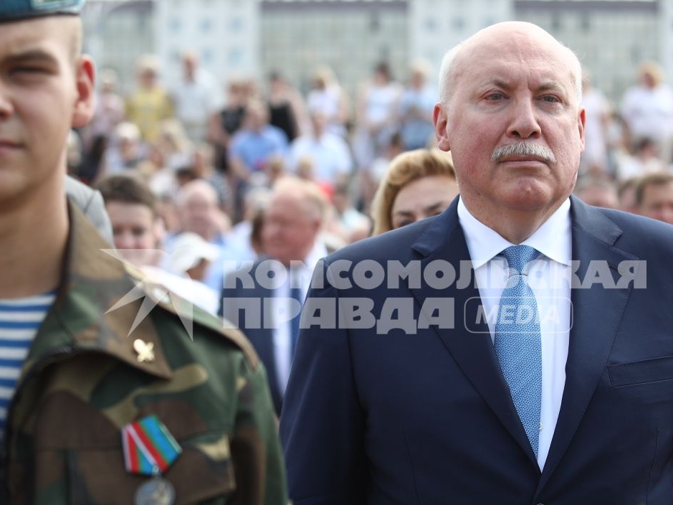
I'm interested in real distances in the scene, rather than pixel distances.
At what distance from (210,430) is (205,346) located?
15 cm

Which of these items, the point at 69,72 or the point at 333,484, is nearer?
the point at 69,72

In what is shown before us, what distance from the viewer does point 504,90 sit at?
367 cm

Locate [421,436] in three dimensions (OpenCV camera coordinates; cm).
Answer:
(19, 42, 344)

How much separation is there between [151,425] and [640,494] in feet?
4.61

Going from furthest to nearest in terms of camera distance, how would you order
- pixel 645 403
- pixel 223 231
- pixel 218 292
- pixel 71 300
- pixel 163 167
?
pixel 163 167 → pixel 223 231 → pixel 218 292 → pixel 645 403 → pixel 71 300

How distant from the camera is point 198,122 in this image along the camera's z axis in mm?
20262

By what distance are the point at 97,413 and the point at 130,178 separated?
4.56m

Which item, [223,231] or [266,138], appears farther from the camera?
[266,138]

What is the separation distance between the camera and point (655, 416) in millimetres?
3436

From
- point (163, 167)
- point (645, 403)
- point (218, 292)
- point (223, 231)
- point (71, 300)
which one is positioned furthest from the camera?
point (163, 167)

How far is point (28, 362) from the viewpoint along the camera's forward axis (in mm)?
2395

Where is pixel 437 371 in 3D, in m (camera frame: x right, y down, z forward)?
(0.23, 0.28, 3.48)

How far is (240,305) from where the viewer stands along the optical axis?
704 centimetres

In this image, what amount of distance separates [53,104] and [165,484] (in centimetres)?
64

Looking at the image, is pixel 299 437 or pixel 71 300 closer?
pixel 71 300

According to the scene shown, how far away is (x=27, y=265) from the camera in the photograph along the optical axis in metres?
2.53

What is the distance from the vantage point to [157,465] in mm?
2405

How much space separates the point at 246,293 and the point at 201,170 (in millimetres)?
8984

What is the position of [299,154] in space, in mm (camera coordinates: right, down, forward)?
(-436, -1146, 17696)

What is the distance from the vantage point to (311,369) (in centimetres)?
359

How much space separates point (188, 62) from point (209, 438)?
58.9 ft

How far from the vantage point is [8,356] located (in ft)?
8.08
